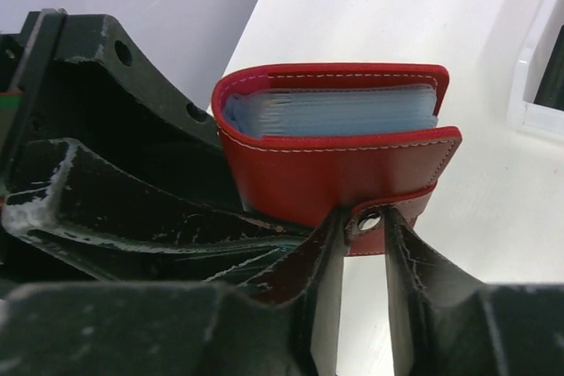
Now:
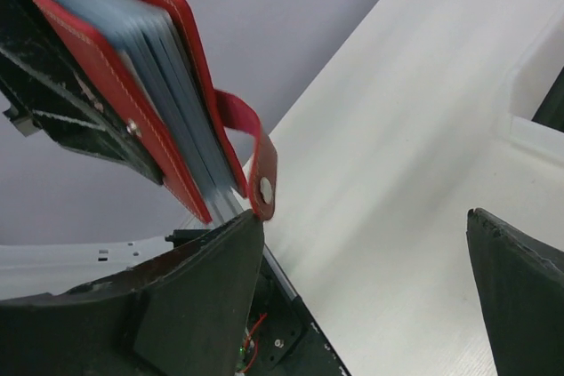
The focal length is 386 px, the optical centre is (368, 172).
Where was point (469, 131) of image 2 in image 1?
[458, 118]
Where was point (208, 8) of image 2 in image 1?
[47, 3]
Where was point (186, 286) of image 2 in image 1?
on the gripper
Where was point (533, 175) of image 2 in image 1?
[553, 164]
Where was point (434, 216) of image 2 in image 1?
[447, 229]
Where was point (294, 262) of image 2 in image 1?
hidden
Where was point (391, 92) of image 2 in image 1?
hidden
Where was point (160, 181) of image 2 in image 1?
moved
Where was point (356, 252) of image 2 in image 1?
[362, 287]
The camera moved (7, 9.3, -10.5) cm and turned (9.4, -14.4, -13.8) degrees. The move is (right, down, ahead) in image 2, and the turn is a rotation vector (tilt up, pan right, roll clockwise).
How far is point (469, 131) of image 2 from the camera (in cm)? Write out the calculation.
Same point in image 1: (458, 118)
Lens distortion: small
With the camera's turn undone = (458, 118) rotated by (-9.4, 14.4, 13.8) degrees = (571, 217)
Disparity in x = 571 − 469 = 102 px
Pixels from centre = 571 − 368 = 203 px
Depth = (focal length × move right − pixels from centre × move ahead) / disparity = (386 × 7 − 203 × (-10.5)) / 102 = (2702 − (-2131.5)) / 102 = 4833.5 / 102 = 47.4 cm
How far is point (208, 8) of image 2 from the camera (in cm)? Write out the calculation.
Same point in image 1: (47, 3)
Lens distortion: small
With the camera's turn undone = (47, 3) rotated by (-9.4, 14.4, 13.8) degrees = (229, 44)
Disparity in y = 44 − 8 = 36 px
Pixels from centre = 44 − 172 = -128 px
Depth = (focal length × move down − pixels from centre × move ahead) / disparity = (386 × 9.3 − (-128) × (-10.5)) / 36 = (3589.8 − 1344) / 36 = 2245.8 / 36 = 62.4 cm
